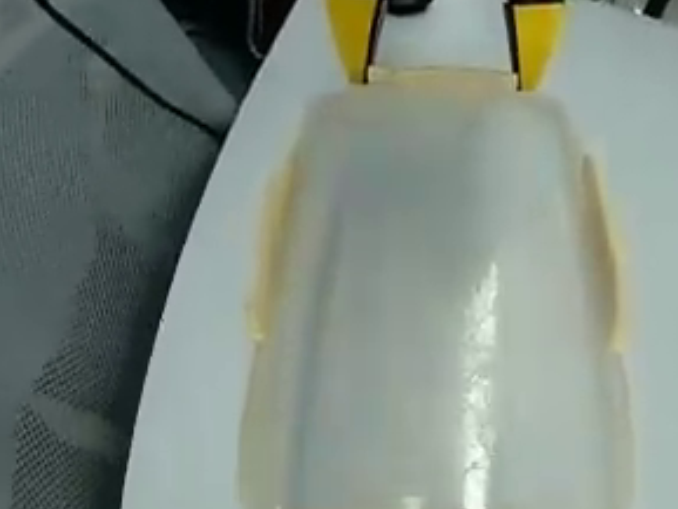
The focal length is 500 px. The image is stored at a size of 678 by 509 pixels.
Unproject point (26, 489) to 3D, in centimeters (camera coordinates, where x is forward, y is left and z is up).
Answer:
(20.7, 17.5, -11.5)

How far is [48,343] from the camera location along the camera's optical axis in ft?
0.823

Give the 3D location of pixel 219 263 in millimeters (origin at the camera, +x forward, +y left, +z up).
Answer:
(308, 76, -5)

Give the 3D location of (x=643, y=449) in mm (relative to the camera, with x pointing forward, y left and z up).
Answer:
(222, -168, -107)

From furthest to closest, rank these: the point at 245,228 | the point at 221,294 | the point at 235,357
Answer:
the point at 245,228 → the point at 221,294 → the point at 235,357

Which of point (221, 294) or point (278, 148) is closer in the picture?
point (221, 294)

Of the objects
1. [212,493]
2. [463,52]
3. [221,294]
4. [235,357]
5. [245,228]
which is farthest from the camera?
[463,52]

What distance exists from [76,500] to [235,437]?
110mm

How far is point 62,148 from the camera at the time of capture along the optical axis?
27.3 centimetres

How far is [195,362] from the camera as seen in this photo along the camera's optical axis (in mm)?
272

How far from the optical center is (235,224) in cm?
32.5

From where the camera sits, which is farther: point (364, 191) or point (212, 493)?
point (212, 493)

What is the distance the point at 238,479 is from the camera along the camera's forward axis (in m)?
0.226

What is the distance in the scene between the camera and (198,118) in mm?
377

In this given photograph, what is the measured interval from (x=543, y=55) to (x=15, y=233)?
280mm

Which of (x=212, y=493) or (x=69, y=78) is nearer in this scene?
(x=212, y=493)

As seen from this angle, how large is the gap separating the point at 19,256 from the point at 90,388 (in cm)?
8.9

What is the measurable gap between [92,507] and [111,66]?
0.280m

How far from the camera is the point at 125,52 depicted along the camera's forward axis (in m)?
0.312

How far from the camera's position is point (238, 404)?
258 mm

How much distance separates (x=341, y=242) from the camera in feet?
0.663

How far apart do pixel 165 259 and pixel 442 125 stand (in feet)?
0.719

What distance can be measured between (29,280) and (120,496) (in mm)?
137
